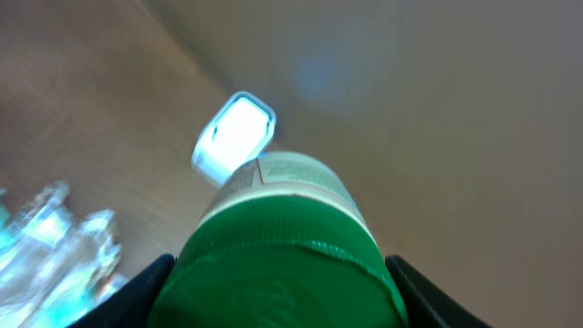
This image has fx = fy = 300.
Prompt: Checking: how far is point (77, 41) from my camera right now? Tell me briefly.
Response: Point (77, 41) is at a depth of 53.8 cm.

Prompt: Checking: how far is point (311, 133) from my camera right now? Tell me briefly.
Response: Point (311, 133) is at a depth of 55.8 cm.

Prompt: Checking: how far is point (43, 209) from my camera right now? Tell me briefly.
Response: Point (43, 209) is at a depth of 37.5 cm.

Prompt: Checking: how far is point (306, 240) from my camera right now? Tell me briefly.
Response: Point (306, 240) is at a depth of 6.8 cm.

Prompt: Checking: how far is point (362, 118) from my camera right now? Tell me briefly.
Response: Point (362, 118) is at a depth of 46.8 cm.

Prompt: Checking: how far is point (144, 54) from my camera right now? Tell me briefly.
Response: Point (144, 54) is at a depth of 57.7 cm.

